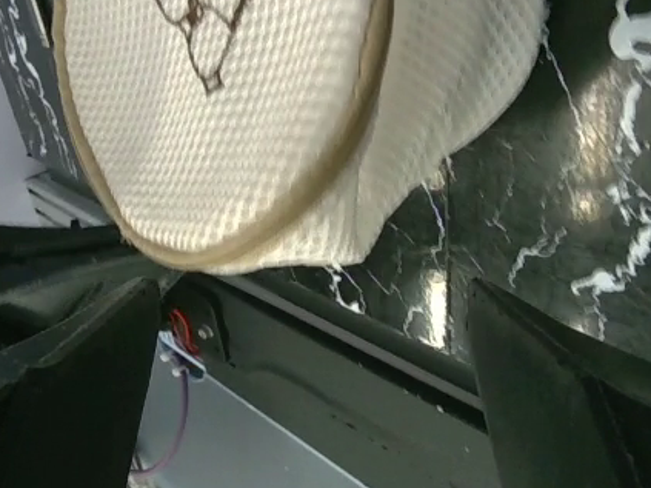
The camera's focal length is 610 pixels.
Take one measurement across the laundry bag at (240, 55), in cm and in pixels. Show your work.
Real span ≈ 18.6 cm
Edges: (56, 55), (536, 55)
Apparent span = 536 - 56 = 480 px
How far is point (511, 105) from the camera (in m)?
0.24
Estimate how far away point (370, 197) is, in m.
0.18
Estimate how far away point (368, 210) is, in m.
0.18
